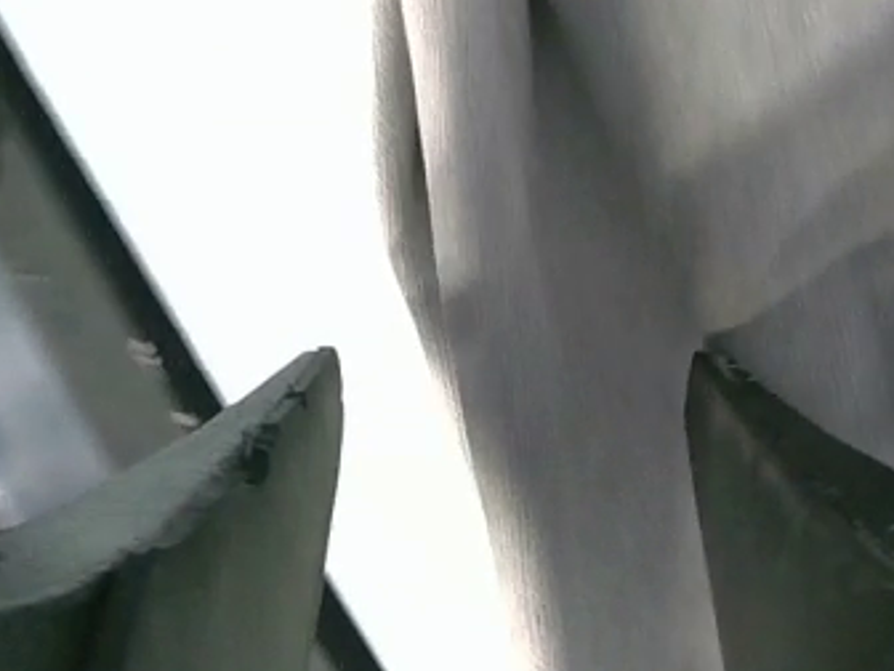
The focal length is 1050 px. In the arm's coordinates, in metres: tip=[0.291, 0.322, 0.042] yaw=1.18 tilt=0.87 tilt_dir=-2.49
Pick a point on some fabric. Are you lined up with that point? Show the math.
Fabric: pixel (874, 17)
Spot straight below the gripper: (509, 361)
Offset right in the image: about 0.034 m
Offset up in the image: about 0.051 m
Image right, in the arm's axes = (cos(yaw), sin(yaw)) = (cos(1.18), sin(1.18)) = (0.381, 0.925)
Image up, in the arm's axes = (-sin(yaw), cos(yaw)) = (-0.925, 0.381)
Move = offset right * image right + offset up * image up = 0.034 * (0.381, 0.925) + 0.051 * (-0.925, 0.381) = (-0.034, 0.051) m
New position = tip + move = (0.291, 0.322) + (-0.034, 0.051) = (0.257, 0.373) m
Distance to move = sqrt((-0.034)^2 + 0.051^2) = 0.061 m
Lined up (within 0.02 m)? 0.061 >= 0.02, so no
